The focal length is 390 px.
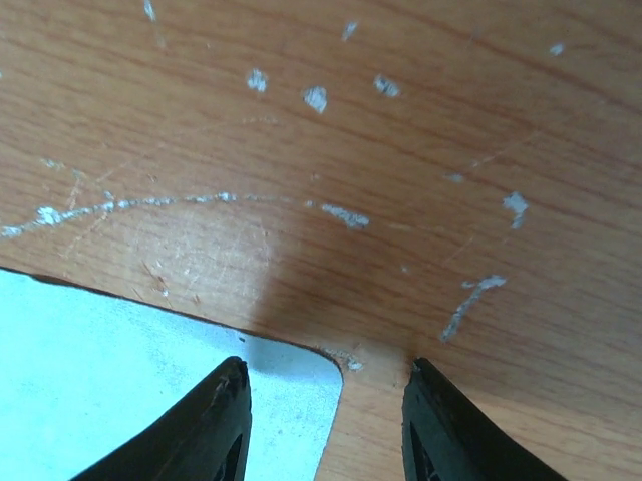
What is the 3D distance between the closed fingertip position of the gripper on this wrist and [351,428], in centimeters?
2.3

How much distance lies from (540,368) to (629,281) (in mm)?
27

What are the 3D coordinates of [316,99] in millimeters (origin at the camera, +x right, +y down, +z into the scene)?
(-1, -27, 77)

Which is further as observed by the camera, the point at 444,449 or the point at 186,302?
the point at 186,302

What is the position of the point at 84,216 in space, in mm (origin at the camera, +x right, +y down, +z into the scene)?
(-57, -5, 94)

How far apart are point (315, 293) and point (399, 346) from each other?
24mm

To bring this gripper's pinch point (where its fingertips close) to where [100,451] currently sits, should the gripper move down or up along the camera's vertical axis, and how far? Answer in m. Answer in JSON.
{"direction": "down", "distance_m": 0.036}

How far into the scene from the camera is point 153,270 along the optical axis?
0.318 feet

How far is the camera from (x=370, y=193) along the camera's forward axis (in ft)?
0.27

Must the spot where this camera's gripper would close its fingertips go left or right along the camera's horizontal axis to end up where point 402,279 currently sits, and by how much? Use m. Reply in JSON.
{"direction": "right", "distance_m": 0.017}

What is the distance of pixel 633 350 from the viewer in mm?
87

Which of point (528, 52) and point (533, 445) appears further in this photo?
point (533, 445)

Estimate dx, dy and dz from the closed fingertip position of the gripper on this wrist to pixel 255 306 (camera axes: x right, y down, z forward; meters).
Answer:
(-0.018, -0.016, 0.001)

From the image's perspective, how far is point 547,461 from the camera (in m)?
0.10

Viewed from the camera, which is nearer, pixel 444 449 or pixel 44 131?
pixel 444 449

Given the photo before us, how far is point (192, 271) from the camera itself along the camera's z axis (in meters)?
0.10

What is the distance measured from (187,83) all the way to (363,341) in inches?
2.75

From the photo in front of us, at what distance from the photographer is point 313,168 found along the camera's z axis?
0.08 m

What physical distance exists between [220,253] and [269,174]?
2.3 cm

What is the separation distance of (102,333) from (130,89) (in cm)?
6.5

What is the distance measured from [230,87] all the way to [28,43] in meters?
0.04

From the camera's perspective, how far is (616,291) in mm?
82

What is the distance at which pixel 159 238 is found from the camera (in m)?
0.09

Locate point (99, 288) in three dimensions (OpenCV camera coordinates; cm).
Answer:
(-5.7, 1.3, 10.1)

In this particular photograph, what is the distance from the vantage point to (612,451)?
98mm
